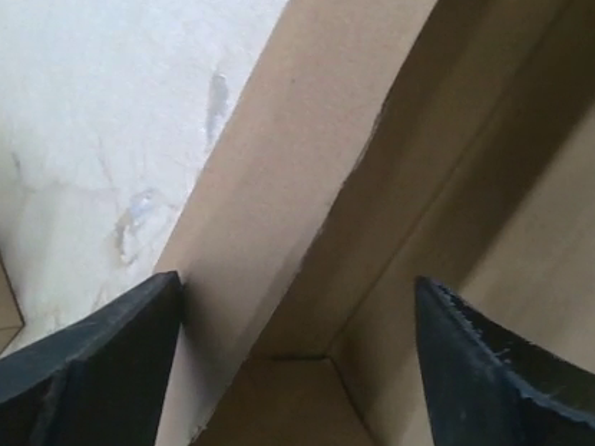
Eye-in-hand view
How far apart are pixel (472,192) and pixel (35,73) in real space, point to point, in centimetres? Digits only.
30.2
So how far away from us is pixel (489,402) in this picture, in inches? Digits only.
3.3
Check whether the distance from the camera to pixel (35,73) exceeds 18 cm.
Yes.
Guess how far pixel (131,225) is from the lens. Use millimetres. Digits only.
311
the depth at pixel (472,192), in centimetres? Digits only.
19.6
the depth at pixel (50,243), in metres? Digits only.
0.359
